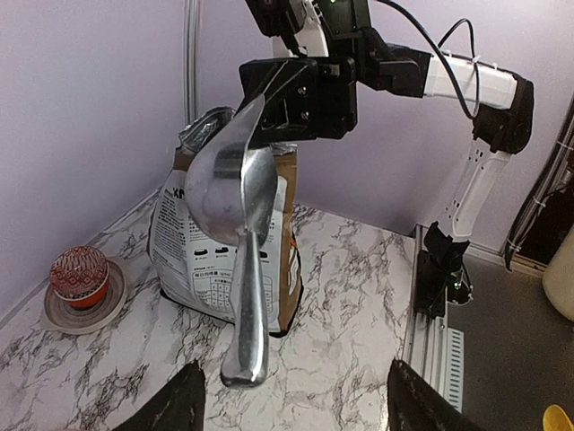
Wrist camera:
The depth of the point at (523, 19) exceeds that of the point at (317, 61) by 7.8in.
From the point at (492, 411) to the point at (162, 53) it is 42.8in.
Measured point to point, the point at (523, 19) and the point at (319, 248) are 28.4in apart.
